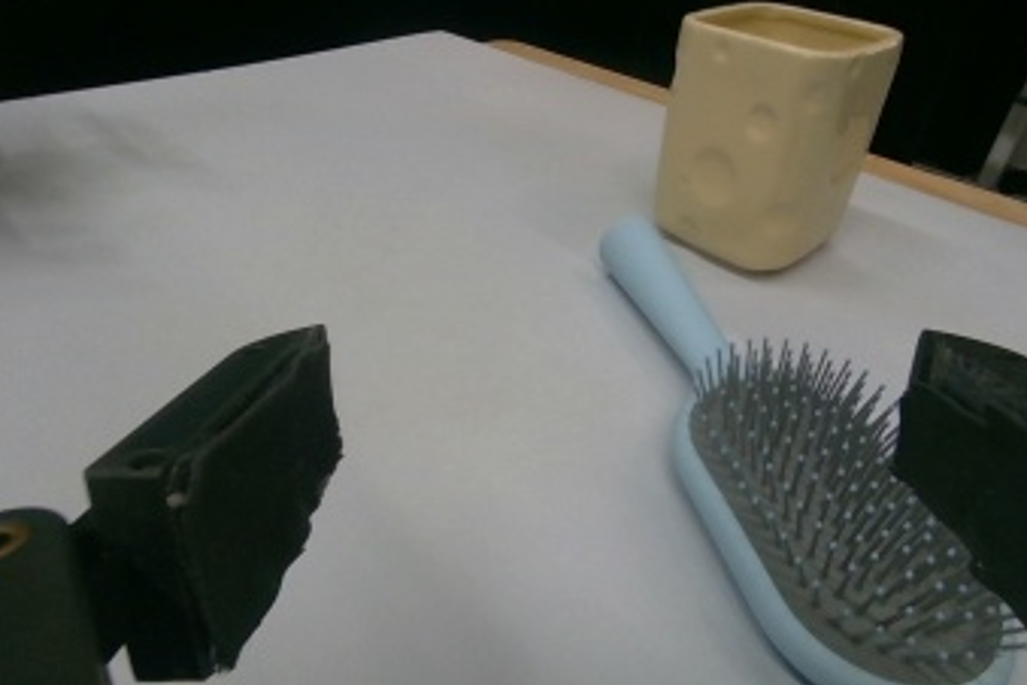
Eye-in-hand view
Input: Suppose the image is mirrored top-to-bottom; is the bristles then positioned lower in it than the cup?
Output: no
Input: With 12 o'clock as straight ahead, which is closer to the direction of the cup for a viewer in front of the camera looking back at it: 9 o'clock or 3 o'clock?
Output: 9 o'clock
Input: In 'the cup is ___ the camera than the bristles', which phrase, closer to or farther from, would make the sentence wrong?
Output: closer to
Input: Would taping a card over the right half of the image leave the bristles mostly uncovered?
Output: no
